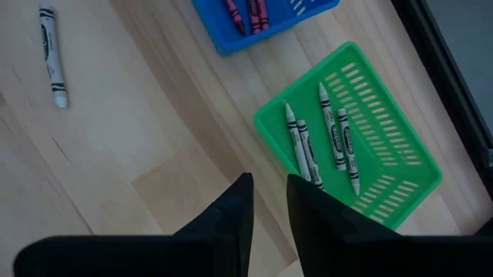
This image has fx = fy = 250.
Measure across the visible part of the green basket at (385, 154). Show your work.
True size ≈ 15.2 cm
Opposite edges: (299, 78), (406, 218)
Apparent size = sqrt((406 - 299)^2 + (218 - 78)^2) = 176 px
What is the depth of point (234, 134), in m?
0.241
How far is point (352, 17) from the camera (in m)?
0.277
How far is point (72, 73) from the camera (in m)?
0.210
